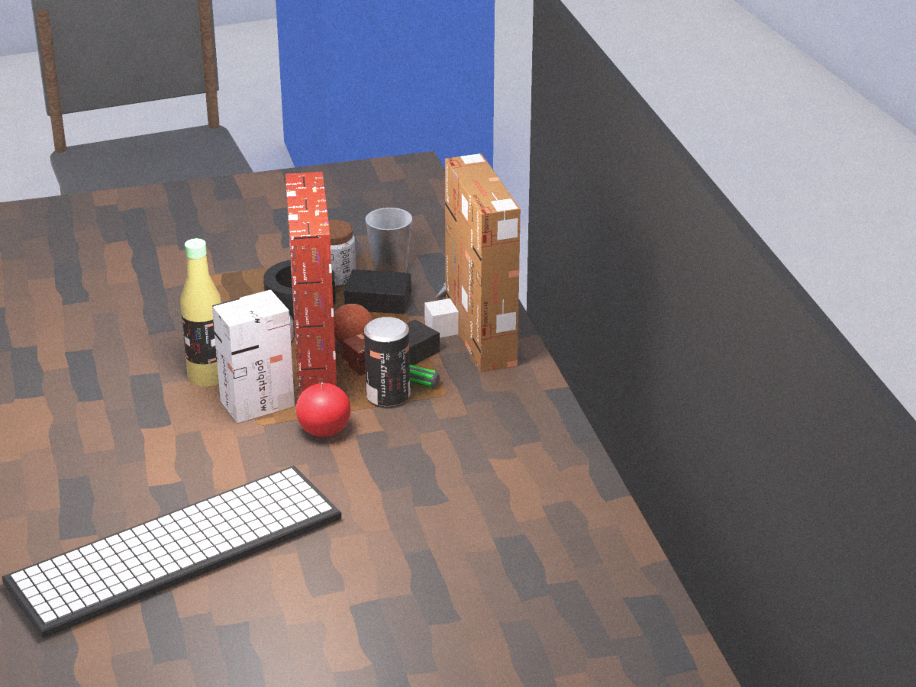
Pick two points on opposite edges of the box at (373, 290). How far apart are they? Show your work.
Physical size ≈ 10.5 cm
Edge pixels: (345, 289), (410, 293)
Size in the image = sqrt((410 - 345)^2 + (293 - 289)^2) = 65 px
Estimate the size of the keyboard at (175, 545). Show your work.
Physical size ≈ 43.2 cm
Edge pixels: (20, 608), (317, 489)
Size in the image = sqrt((317 - 20)^2 + (608 - 489)^2) = 320 px
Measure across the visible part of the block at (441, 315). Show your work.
Physical size ≈ 5.8 cm
Edge pixels: (441, 300), (442, 337)
Size in the image = sqrt((442 - 441)^2 + (337 - 300)^2) = 37 px
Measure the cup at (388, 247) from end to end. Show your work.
Physical size ≈ 10.8 cm
Edge pixels: (388, 208), (388, 271)
Size in the image = 271 - 208 = 63 px
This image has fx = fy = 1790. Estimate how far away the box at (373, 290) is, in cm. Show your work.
Depth = focal length * physical size / size in the image = 1790 * 10.5 / 65 = 289.2 cm
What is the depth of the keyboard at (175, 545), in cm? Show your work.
Depth = focal length * physical size / size in the image = 1790 * 43.2 / 320 = 241.7 cm
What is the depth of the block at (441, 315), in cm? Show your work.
Depth = focal length * physical size / size in the image = 1790 * 5.8 / 37 = 280.6 cm
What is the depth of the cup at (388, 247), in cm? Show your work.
Depth = focal length * physical size / size in the image = 1790 * 10.8 / 63 = 306.9 cm
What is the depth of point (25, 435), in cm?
260.4
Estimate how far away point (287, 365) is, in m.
2.621
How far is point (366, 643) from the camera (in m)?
2.224
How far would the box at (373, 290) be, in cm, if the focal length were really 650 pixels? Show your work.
Depth = focal length * physical size / size in the image = 650 * 10.5 / 65 = 105.0 cm
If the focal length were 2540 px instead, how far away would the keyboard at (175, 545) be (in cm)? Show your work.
Depth = focal length * physical size / size in the image = 2540 * 43.2 / 320 = 342.9 cm
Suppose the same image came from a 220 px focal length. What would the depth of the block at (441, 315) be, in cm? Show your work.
Depth = focal length * physical size / size in the image = 220 * 5.8 / 37 = 34.5 cm
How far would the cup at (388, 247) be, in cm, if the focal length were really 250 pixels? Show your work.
Depth = focal length * physical size / size in the image = 250 * 10.8 / 63 = 42.9 cm
